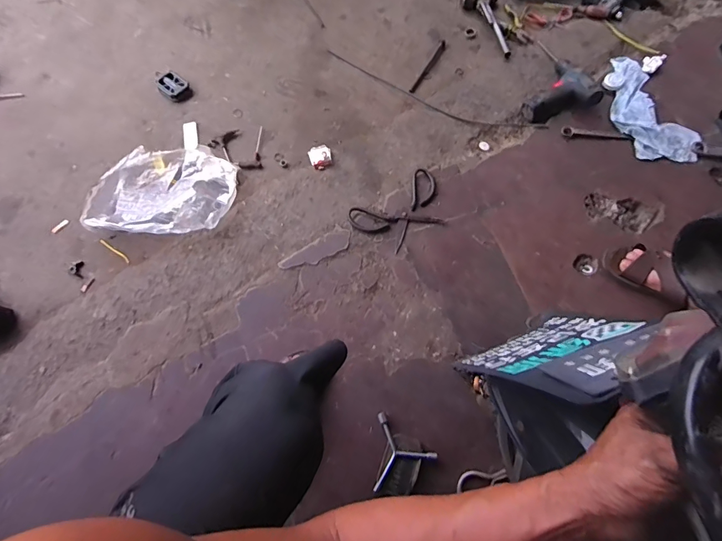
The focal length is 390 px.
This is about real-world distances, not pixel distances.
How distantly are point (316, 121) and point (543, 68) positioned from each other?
63.2 centimetres

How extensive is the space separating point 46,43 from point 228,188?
2.675 ft

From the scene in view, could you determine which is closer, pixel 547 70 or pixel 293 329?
pixel 293 329

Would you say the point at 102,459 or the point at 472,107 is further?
the point at 472,107

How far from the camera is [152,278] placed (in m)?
0.86

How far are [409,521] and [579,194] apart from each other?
0.87 meters

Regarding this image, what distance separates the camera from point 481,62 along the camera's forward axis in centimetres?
112.7

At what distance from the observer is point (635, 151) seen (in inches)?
38.21

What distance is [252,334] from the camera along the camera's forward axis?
0.81 metres

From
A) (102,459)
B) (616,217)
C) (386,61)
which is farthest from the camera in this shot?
(386,61)

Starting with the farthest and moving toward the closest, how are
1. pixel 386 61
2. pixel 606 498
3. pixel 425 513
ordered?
pixel 386 61 > pixel 425 513 > pixel 606 498

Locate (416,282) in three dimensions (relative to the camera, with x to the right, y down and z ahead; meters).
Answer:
(0.121, 0.026, 0.857)

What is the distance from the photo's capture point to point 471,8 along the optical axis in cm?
120.7

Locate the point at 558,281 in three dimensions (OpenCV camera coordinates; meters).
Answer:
(0.427, 0.023, 0.853)

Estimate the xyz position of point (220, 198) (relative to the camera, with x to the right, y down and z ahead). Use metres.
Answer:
(-0.345, -0.177, 0.972)

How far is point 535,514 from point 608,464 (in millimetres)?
65

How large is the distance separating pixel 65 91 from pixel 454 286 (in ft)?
3.91

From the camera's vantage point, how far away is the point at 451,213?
906mm

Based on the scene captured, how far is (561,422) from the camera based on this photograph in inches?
17.98

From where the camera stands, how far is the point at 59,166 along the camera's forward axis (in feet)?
3.33

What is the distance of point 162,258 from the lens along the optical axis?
0.89m

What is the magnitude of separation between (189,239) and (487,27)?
41.03 inches

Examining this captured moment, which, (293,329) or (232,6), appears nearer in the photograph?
(293,329)
